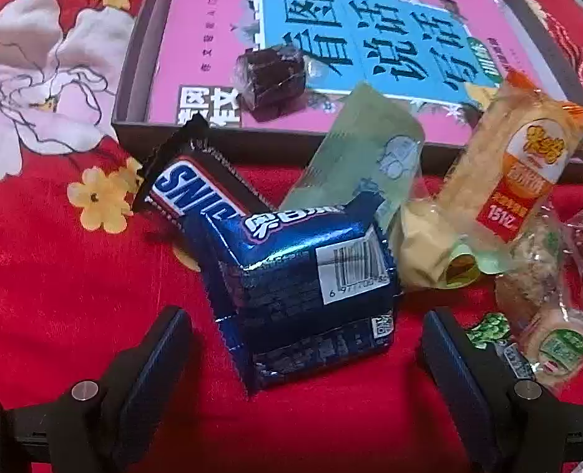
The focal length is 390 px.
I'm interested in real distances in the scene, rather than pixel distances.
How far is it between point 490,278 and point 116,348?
170 millimetres

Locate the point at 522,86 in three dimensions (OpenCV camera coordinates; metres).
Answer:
(0.095, -0.061, 0.129)

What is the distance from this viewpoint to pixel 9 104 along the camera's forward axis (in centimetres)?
14.7

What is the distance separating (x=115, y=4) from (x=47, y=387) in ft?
0.650

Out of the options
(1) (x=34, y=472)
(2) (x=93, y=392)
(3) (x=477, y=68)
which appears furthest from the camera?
(3) (x=477, y=68)

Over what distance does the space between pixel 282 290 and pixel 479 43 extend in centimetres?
26.0

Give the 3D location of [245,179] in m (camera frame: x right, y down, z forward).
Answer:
(-0.018, -0.023, 0.151)

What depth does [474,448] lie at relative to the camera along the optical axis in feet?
0.232

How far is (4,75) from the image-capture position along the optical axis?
6.76 inches

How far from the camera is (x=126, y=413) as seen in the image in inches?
2.74

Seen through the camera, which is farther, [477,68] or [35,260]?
[477,68]

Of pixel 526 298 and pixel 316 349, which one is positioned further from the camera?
pixel 526 298

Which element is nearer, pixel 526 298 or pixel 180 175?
pixel 180 175

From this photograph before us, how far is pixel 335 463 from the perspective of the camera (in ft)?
0.414

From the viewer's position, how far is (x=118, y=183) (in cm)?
14.1

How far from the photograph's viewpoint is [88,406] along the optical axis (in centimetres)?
6.8

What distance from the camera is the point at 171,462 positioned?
0.114 metres

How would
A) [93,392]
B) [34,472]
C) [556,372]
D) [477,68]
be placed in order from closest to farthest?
[93,392] < [34,472] < [556,372] < [477,68]

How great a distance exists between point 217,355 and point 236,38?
171mm

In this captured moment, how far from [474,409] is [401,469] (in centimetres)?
7.7

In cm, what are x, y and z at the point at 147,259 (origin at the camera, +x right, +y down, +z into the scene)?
(-5.4, 0.9, 13.8)

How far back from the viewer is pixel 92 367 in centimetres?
11.7

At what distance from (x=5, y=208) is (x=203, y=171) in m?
0.085
